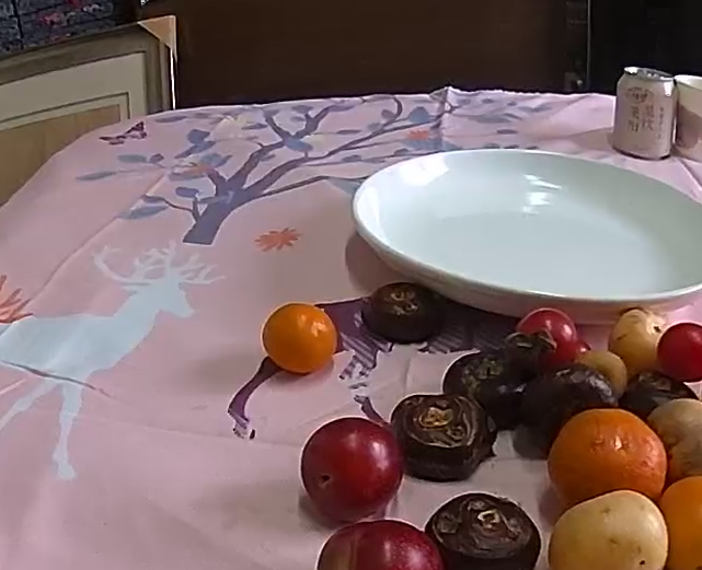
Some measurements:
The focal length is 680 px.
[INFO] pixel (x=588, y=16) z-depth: 126.1 cm.
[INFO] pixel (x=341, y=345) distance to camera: 36.9 cm.
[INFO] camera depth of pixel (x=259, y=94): 141.9 cm.
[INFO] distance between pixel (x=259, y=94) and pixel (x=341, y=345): 116.0 cm.
